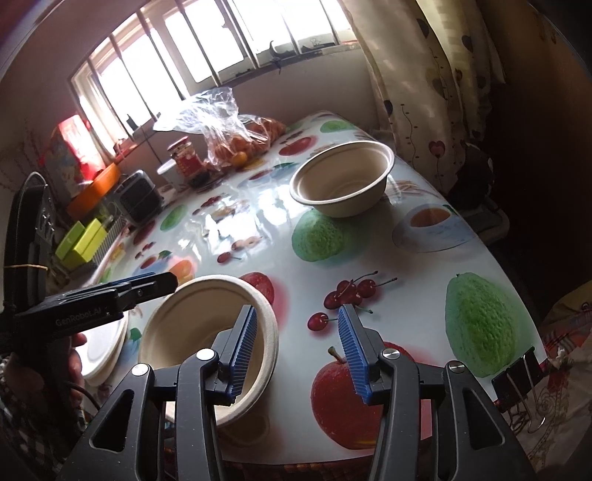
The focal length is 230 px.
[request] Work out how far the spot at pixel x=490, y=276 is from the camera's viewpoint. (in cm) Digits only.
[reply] 14.6
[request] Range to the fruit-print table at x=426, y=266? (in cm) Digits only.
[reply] 18.1
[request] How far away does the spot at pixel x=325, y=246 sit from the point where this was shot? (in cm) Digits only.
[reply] 24.9
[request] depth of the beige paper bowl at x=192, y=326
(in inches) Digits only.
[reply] 7.9
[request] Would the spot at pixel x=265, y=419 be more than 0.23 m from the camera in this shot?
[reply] No
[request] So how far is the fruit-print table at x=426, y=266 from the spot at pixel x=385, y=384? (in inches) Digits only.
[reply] 5.8
